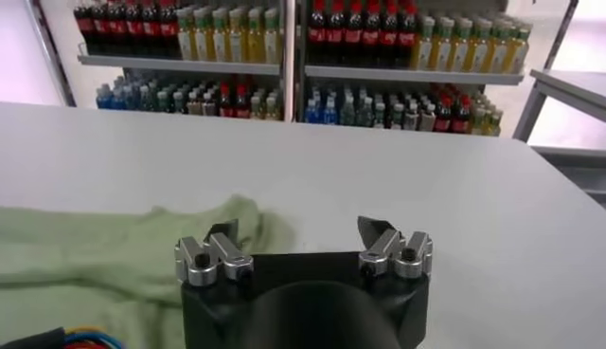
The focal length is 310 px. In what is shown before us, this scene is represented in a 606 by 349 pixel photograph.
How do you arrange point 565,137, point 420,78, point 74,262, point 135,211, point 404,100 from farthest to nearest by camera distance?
point 565,137, point 404,100, point 420,78, point 135,211, point 74,262

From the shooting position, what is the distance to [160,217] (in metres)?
0.334

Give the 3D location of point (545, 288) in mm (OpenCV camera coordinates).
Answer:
(211, 97, 274)

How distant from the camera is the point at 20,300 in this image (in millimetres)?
244

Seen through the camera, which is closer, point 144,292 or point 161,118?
point 144,292

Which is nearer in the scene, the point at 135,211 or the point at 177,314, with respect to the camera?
the point at 177,314

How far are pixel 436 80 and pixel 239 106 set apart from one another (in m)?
0.837

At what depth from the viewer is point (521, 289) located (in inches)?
10.70

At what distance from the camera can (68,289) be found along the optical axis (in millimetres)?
255

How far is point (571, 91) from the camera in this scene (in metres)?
0.918

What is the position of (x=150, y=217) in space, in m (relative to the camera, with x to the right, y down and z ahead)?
(-0.167, 0.042, 0.334)

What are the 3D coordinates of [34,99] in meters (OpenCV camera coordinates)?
(-1.884, -0.546, 2.156)

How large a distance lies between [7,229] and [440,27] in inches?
53.30

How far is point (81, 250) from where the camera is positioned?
0.949ft

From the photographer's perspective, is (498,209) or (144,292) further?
(498,209)

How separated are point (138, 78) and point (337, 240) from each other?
167.8 centimetres

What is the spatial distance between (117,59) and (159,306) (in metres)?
1.395

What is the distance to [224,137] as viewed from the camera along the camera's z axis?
512mm

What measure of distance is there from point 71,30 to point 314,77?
1640 mm

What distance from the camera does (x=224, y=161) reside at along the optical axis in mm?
442

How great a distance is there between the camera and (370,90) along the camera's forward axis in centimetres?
153.2

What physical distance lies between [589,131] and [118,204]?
2545 mm

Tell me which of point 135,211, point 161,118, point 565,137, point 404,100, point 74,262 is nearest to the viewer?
point 74,262
